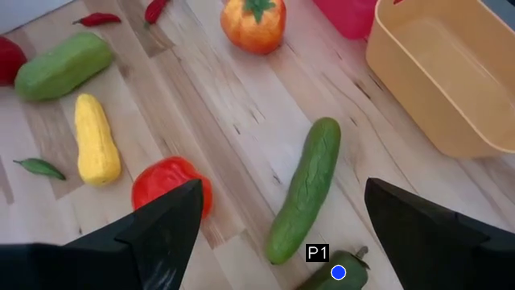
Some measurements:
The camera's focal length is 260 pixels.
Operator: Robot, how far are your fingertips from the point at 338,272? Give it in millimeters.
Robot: From the end effector fingertips to the point at 338,272 it is 181mm.
